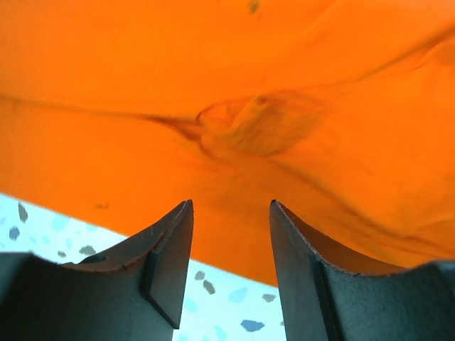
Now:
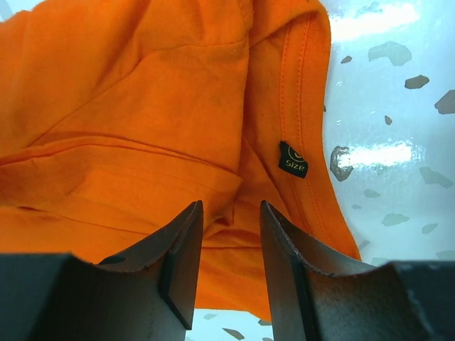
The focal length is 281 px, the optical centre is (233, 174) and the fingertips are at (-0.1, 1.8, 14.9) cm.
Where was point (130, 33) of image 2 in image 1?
[436, 41]
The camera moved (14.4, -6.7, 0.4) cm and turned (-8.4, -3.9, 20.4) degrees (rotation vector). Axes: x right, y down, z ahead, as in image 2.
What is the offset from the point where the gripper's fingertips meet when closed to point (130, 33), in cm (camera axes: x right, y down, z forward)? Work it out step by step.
Match in image 1: (436, 41)
Lens distortion: small
With the camera's turn undone = (436, 41) rotated by (8.4, 3.9, -20.4) degrees = (413, -101)
Disparity in x = 413 - 130 = 283 px
Pixels from centre = 413 - 233 = 180 px
Depth = (focal length * move right - pixels from centre * move ahead) / disparity = (281 * 14.4 - 180 * 0.4) / 283 = (4046.4 - 72) / 283 = 3974.4 / 283 = 14.0 cm
Right of the camera = (x - centre x) * depth / focal length = (130 - 233) * 14.0 / 281 = -5.1 cm
Down from the camera = (y - centre y) * depth / focal length = (33 - 174) * 14.0 / 281 = -7.0 cm
Offset = (right, down, depth) - fingertips = (-5.1, -7.0, 14.0) - (-0.1, 1.8, 14.9) = (-5.0, -8.8, -0.9) cm
Would the fingertips close on that exact spot? no
